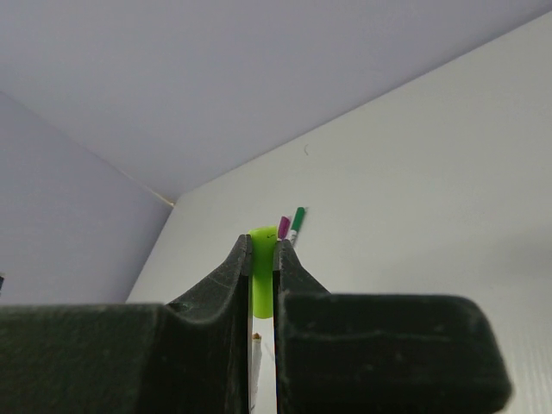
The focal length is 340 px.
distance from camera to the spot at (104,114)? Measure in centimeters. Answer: 76.3
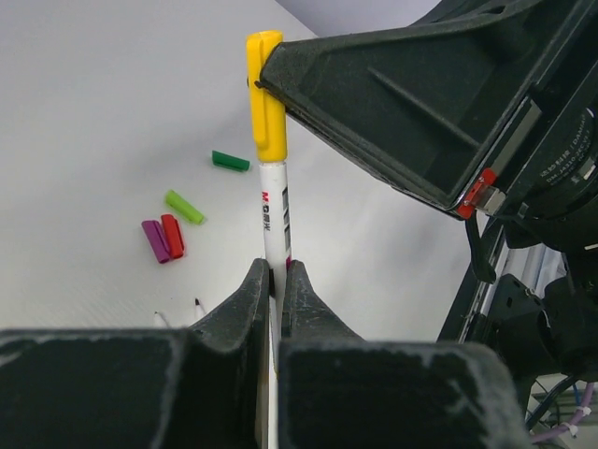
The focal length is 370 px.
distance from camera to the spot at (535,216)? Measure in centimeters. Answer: 18.2
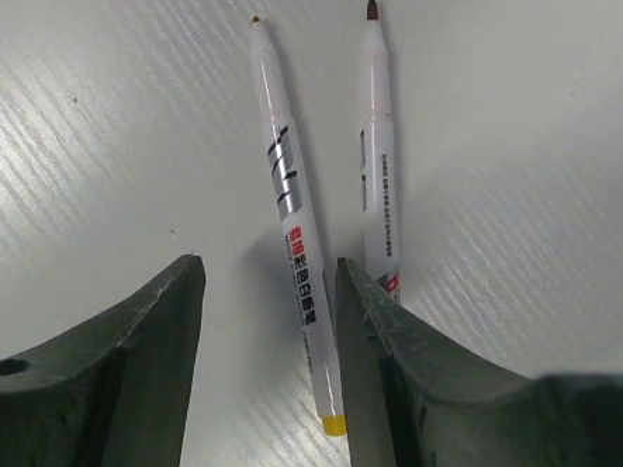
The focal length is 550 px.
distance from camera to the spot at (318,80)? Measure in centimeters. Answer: 16.3
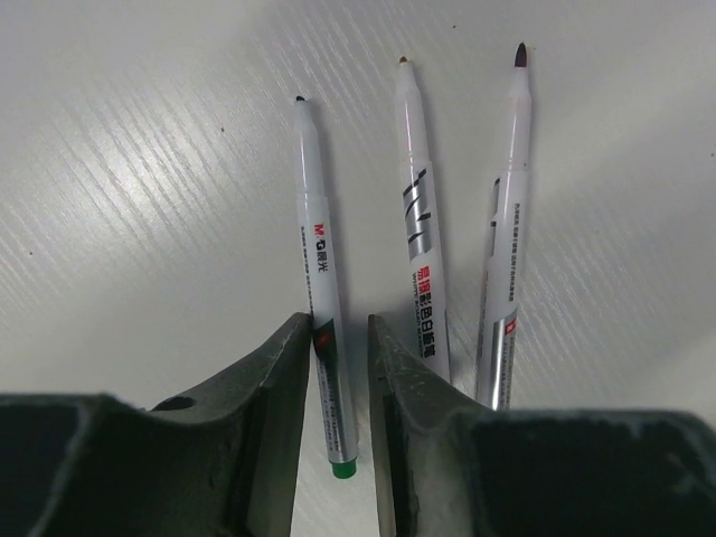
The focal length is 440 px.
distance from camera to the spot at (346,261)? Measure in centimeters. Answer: 14.4
